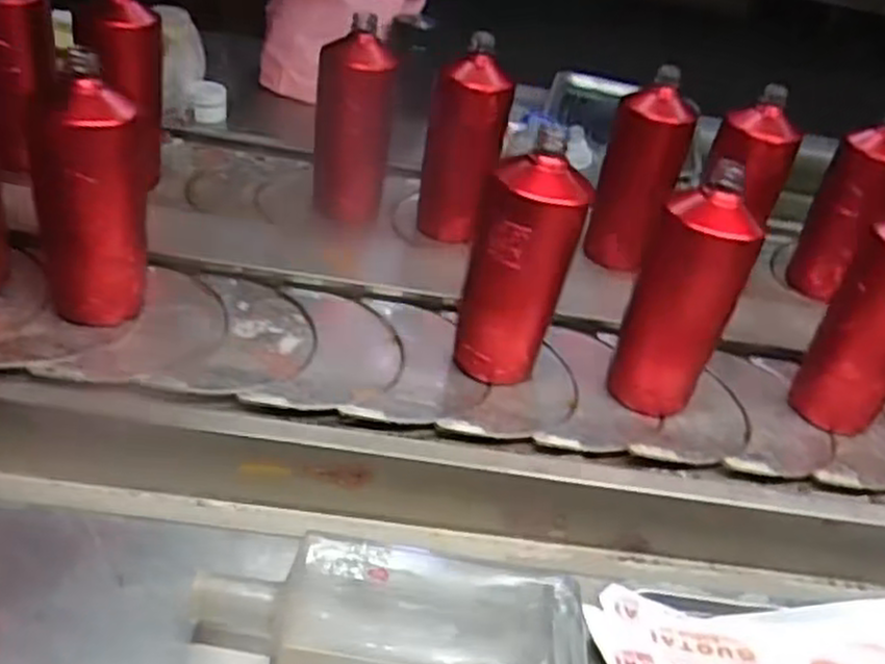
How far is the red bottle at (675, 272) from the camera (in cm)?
67.0
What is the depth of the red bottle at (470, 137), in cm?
86.8
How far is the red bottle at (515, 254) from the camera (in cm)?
65.7
